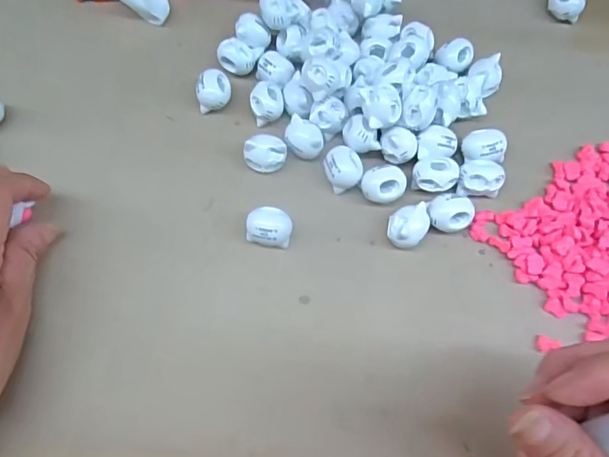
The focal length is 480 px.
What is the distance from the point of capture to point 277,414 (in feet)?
0.832

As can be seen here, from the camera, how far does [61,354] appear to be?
0.808ft

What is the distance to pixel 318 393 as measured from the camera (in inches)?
10.18

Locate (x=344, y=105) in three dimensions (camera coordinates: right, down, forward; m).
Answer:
(0.024, -0.077, 0.304)

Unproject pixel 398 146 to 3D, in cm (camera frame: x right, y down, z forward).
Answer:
(5.5, -4.8, 29.0)

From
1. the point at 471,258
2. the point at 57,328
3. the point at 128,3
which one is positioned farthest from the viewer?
the point at 128,3

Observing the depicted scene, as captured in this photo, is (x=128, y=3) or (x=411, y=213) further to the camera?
(x=128, y=3)

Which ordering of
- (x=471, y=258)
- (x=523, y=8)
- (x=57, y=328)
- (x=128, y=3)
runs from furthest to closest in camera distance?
(x=523, y=8), (x=128, y=3), (x=471, y=258), (x=57, y=328)

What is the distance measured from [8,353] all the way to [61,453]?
0.060m

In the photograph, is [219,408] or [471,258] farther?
[471,258]

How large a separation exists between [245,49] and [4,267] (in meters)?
0.196

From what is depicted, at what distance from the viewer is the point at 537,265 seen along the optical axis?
281 mm

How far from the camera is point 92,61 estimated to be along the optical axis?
0.328 meters

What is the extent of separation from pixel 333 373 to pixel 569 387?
113mm

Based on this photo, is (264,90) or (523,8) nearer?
(264,90)

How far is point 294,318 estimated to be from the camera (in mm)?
271

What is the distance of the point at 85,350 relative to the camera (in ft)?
0.823

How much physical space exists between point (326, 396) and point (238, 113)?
0.599 feet

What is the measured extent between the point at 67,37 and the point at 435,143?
0.869ft

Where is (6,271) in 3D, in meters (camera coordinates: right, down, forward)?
(-0.150, 0.022, 0.232)

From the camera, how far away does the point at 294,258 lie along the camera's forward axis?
0.283m

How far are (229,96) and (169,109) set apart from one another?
42 mm

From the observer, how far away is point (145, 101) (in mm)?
317
